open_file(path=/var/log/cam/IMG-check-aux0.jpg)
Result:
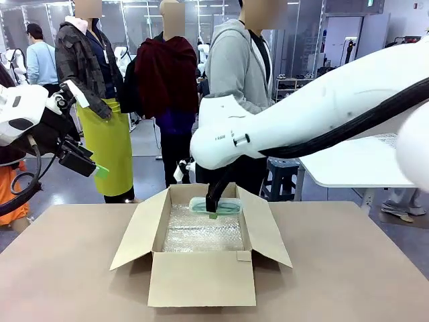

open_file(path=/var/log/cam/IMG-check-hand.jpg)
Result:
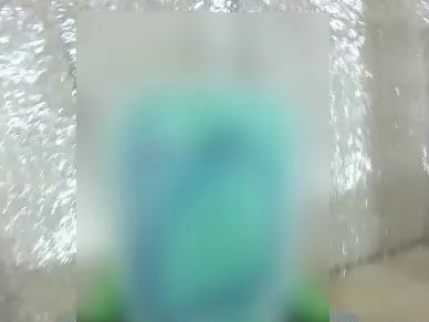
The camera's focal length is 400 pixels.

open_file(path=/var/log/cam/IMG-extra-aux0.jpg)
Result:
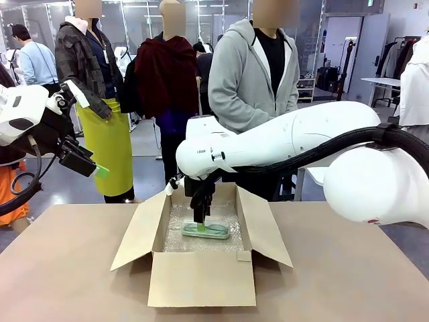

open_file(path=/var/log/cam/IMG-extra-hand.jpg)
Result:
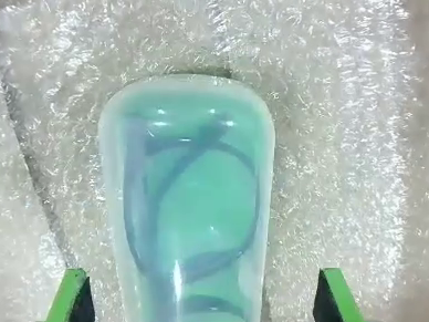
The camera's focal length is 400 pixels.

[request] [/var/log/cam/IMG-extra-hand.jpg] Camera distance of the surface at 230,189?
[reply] Relative to the camera, the surface at 230,189 sits at a depth of 14.4 centimeters.
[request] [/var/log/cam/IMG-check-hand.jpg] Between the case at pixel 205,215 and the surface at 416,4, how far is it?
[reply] The case at pixel 205,215 lies at a distance from the surface at 416,4 of about 19.4 centimeters.
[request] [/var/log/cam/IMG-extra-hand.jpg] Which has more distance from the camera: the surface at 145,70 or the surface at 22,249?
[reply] Depth comparison of the surface at 22,249 and the surface at 145,70: the farther is the surface at 22,249.
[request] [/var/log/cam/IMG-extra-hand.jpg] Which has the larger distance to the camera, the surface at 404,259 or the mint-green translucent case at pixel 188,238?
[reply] Of the two, the surface at 404,259 and the mint-green translucent case at pixel 188,238, the farther is the surface at 404,259.
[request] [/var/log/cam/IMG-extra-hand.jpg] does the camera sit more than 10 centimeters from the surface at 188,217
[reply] yes
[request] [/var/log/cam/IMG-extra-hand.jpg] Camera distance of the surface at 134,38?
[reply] The range from the camera to the surface at 134,38 is 14.2 centimeters.
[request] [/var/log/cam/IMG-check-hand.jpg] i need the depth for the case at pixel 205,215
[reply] The camera is separated from the case at pixel 205,215 by 11.1 centimeters.
